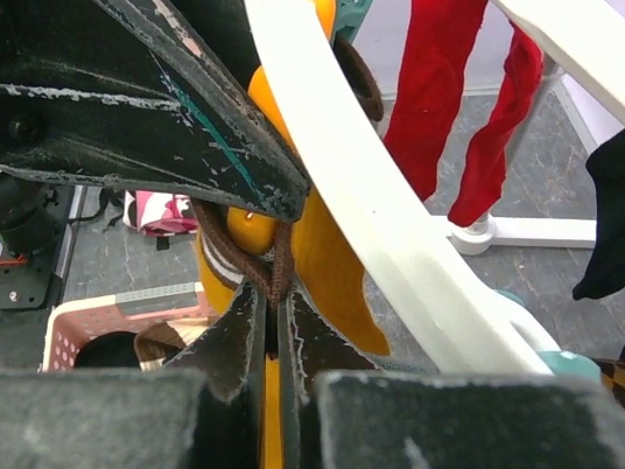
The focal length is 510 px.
How far back from the lens is the surface at x=174, y=12? No need to be exact.
Answer: 10 cm
Tell me how far into the scene the surface at x=615, y=305 sits, measured from the camera. No need to be exact.
Answer: 60 cm
I'm trying to figure out how much farther back the surface at x=561, y=268 is than the surface at x=144, y=114. Any idea? No need to be exact.
Answer: 51 cm
What's the distance from my viewpoint to the surface at x=75, y=124? No need to be exact.
Answer: 12 cm
For this image, determine the depth of the surface at x=554, y=313. No need to be exact.
Answer: 59 cm
I need to know if the surface at x=421, y=51 is closer than 50 cm to the camera.
Answer: Yes
